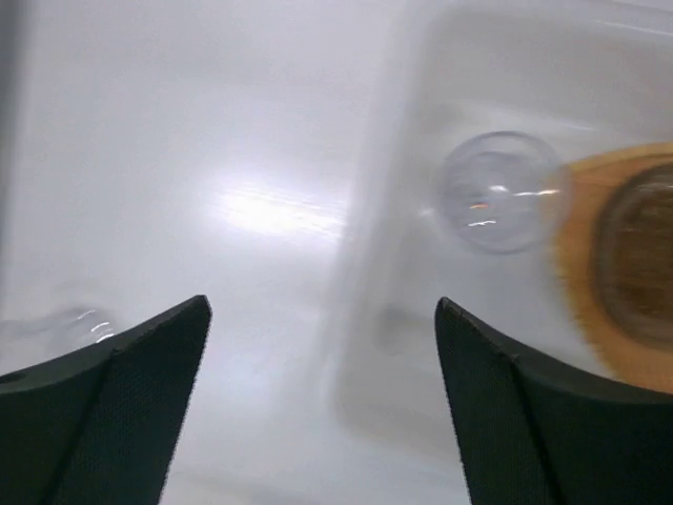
Q1. Let me know the depth of the spot at (403,209). Tell me briefly.
A1. Estimated at 369 mm.

Q2. what depth is the spot at (141,239) at
Tell me briefly.
A2. Maybe 406 mm.

Q3. Say which is nearer to the lens: the spot at (340,428) or the spot at (631,369). Answer in a sentence.
A3. Pretty sure it's the spot at (631,369).

